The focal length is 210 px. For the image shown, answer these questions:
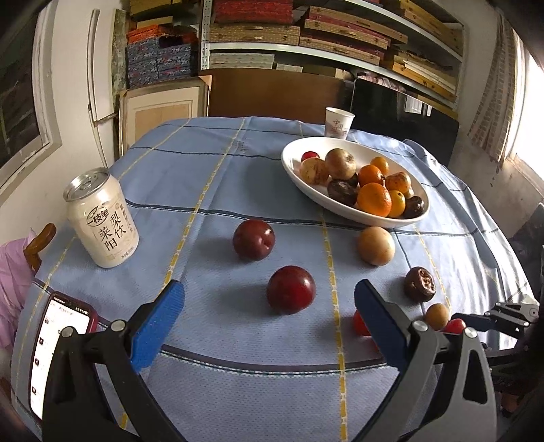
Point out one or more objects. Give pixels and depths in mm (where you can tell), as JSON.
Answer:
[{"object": "phone", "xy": [51, 354]}, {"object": "drink can", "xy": [102, 221], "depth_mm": 139}, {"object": "paper cup", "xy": [338, 123], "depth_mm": 430}, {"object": "cloth-covered table", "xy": [210, 177], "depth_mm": 308}, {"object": "dark red plum", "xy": [290, 289], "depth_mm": 150}]

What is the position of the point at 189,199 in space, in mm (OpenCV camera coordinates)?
(-107, -33, 265)

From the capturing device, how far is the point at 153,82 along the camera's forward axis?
3.352ft

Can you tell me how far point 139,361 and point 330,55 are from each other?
145.5 cm

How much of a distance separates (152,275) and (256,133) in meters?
0.407

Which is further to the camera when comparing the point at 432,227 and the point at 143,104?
the point at 143,104

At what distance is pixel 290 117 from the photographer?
3.896 ft

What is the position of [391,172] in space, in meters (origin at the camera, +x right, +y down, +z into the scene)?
(0.244, -0.103, 0.357)

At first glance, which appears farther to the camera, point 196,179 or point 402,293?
point 196,179

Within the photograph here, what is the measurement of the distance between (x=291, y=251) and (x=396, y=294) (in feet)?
0.410

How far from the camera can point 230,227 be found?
0.773ft

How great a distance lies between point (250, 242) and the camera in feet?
0.611

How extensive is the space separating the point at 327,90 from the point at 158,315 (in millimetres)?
1384

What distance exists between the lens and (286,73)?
1.018 m

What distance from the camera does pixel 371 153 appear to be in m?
0.386

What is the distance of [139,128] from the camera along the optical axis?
3.511 feet

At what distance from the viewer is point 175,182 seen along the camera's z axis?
0.962 feet

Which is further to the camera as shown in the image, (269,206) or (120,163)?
(120,163)
